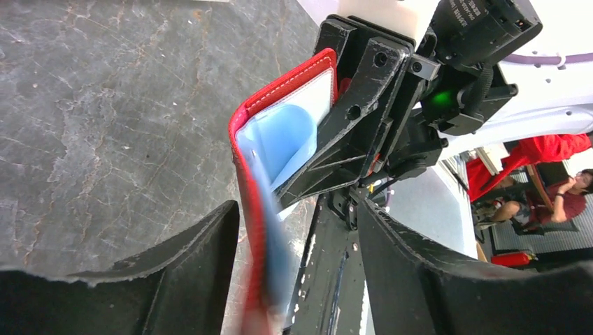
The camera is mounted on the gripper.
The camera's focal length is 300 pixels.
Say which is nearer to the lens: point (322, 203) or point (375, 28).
Point (375, 28).

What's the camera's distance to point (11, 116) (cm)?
Roughly 21.2cm.

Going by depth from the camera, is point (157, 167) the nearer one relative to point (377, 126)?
Nope.

